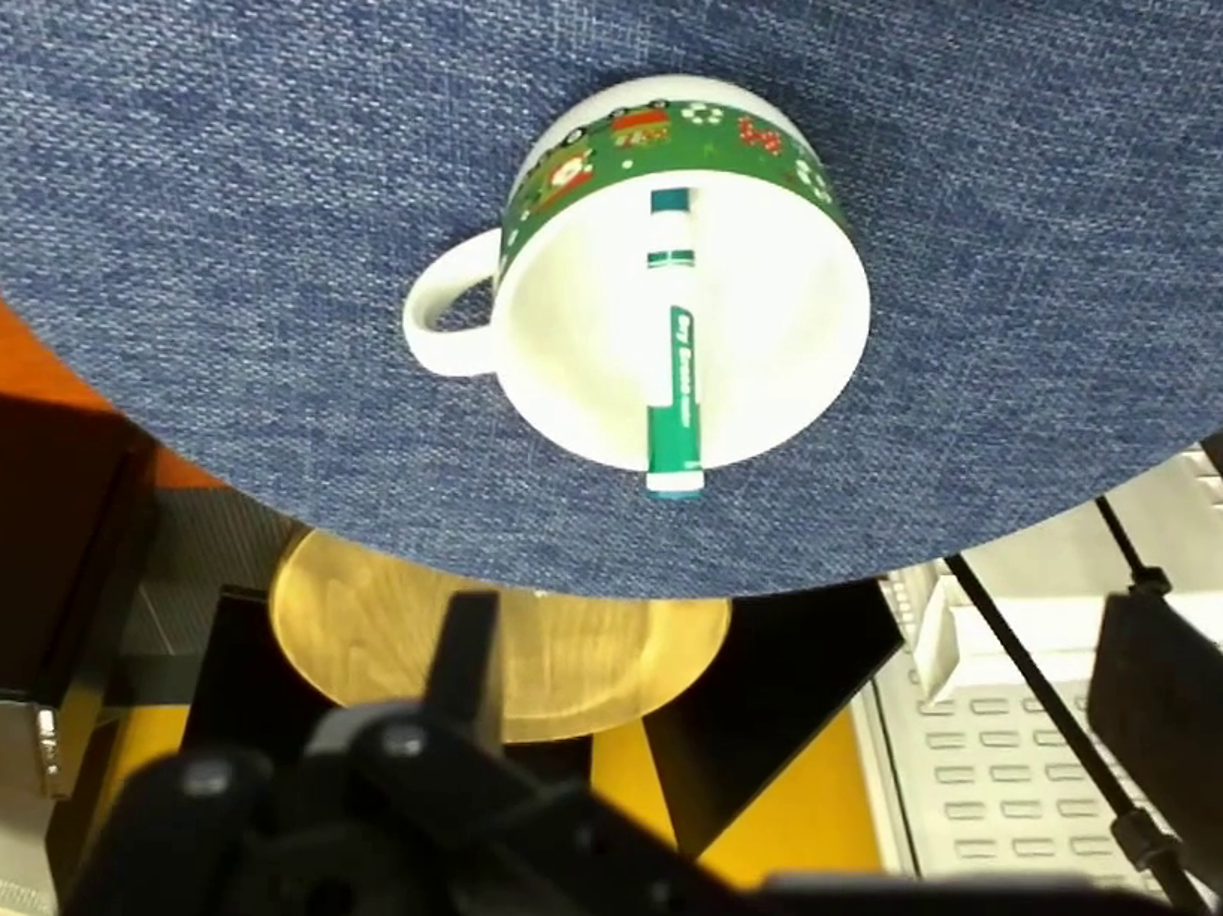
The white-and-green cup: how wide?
13.0 centimeters
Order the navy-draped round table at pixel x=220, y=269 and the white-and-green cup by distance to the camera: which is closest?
the white-and-green cup
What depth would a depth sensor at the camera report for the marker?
37.3 centimeters
